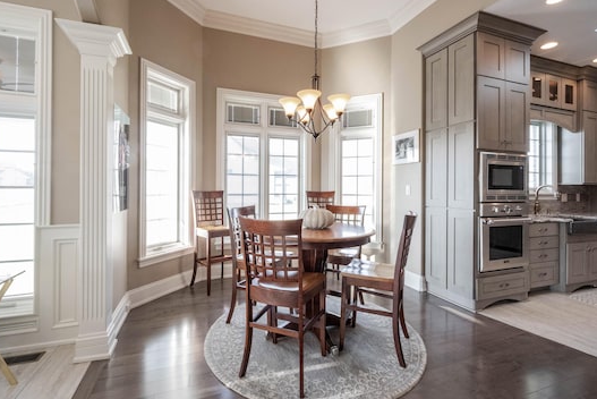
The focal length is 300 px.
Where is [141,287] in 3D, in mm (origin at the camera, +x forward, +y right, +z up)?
(3329, -1745, -966)

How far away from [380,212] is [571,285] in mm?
2402

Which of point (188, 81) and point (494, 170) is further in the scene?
point (188, 81)

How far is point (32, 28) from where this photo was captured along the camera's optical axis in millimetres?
2339

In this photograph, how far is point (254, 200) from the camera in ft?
15.0

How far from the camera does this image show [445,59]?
3.42 metres

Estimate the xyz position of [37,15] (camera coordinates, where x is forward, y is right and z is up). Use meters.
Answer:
(2.30, -2.08, 1.47)

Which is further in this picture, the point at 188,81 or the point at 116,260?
the point at 188,81

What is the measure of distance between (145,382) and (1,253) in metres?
1.68

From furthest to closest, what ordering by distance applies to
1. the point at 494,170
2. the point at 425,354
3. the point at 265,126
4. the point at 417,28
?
the point at 265,126
the point at 417,28
the point at 494,170
the point at 425,354

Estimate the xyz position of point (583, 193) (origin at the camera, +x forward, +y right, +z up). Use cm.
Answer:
(459, 436, 10)

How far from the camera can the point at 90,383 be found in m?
2.00

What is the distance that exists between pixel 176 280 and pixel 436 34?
4378 millimetres

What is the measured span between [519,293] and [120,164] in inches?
173

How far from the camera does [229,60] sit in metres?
4.25

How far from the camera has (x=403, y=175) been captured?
162 inches

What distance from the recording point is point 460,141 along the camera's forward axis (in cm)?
329

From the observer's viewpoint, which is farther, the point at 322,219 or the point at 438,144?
the point at 438,144

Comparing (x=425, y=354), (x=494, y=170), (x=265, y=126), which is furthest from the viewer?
(x=265, y=126)

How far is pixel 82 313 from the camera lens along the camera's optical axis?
227 centimetres

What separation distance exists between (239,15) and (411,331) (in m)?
4.46

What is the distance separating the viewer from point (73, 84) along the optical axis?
239 cm

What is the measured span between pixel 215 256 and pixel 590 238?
15.6 ft
